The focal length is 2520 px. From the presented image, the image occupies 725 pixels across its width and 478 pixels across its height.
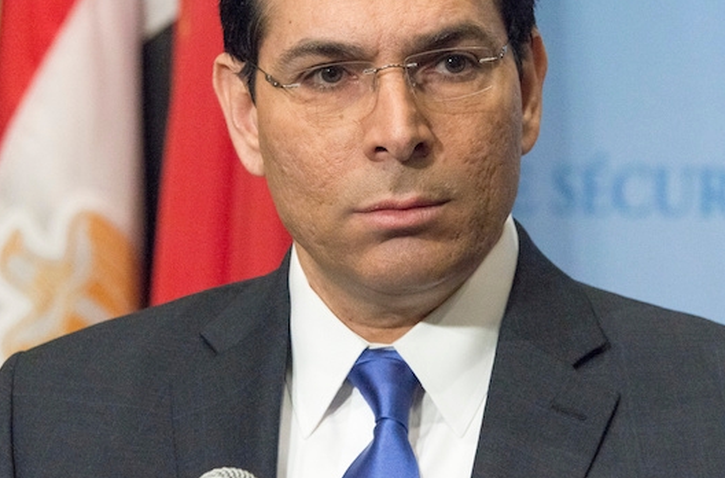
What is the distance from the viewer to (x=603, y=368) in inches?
137

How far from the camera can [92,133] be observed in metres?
5.17

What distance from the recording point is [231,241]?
5.18 metres

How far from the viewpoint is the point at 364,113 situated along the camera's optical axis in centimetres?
331

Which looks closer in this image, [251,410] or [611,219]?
[251,410]

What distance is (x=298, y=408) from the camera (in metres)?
3.54

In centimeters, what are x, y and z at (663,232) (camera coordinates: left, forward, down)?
(-64, 537, -1)

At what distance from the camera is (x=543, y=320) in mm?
3553

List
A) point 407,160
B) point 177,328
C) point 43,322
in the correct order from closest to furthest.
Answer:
point 407,160, point 177,328, point 43,322

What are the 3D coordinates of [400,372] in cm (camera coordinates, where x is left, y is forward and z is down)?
(-5, 341, 18)

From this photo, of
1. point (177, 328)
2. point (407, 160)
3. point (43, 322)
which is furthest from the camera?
point (43, 322)

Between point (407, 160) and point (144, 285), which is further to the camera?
point (144, 285)

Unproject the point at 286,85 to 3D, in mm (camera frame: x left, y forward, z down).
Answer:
(105, 3474, -211)

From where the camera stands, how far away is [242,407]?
352 centimetres

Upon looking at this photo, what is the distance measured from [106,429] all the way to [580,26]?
83.7 inches

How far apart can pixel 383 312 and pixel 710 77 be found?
6.31ft

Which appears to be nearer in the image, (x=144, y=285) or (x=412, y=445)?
(x=412, y=445)

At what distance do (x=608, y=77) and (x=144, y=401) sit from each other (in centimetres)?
202

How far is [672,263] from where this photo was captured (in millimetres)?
5360

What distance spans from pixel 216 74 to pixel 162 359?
1.54 feet

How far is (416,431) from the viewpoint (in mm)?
3424

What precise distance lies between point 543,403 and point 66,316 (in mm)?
1916

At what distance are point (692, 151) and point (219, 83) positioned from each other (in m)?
1.66
